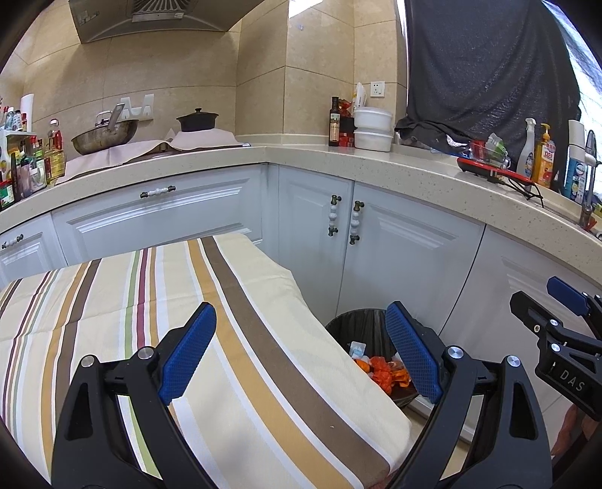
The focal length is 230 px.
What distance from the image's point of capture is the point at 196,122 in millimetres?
811

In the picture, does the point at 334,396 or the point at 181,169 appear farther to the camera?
the point at 181,169

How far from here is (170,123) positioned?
3.153 ft

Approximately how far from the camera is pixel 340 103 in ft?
2.96

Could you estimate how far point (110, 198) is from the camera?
1.658 ft

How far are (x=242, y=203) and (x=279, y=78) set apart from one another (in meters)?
0.58

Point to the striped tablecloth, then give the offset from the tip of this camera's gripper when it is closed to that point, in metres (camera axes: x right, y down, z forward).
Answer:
(151, 301), offset (-0.229, 0.054, 0.160)

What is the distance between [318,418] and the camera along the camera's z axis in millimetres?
167

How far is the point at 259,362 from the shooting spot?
0.23m

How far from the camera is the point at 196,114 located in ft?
2.62

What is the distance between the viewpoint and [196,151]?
666 millimetres

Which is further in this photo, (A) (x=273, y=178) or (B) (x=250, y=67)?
(B) (x=250, y=67)

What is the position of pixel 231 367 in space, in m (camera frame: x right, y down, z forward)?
(-0.075, 0.133, 0.215)

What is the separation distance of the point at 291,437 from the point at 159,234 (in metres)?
0.72

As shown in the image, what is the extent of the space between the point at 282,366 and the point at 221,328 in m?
0.09

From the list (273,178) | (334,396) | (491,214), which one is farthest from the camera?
(273,178)

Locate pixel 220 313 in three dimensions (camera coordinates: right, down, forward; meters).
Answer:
(-0.109, 0.094, 0.289)

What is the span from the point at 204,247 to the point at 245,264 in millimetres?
118
